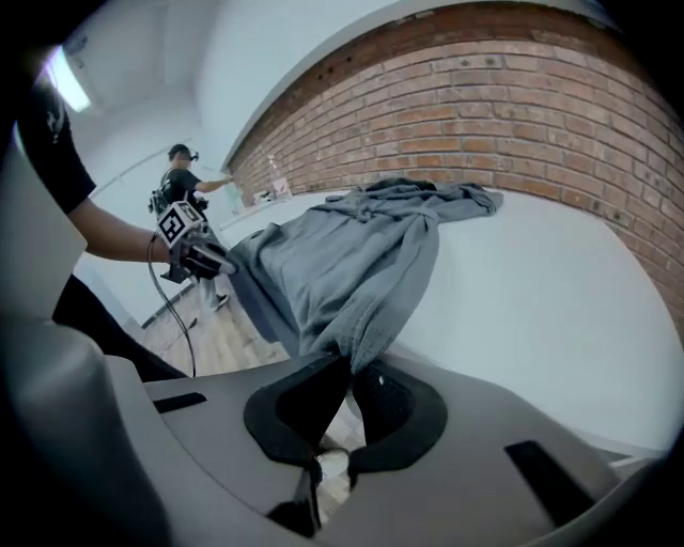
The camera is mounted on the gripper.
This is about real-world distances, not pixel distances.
The vector from point (x=438, y=214) to point (x=364, y=237) has a length of 13.7 centimetres.
The photo places point (x=482, y=260) at a depth of 16.0 centimetres.
For point (x=438, y=214) versus point (x=471, y=342), closer to the camera is point (x=471, y=342).
The distance from the camera to point (x=312, y=185) is 101.2 centimetres.
Point (x=430, y=169) is more remote from the camera than point (x=364, y=237) by 30.9 centimetres.
The distance from the camera to point (x=361, y=353) is 9.8 centimetres.
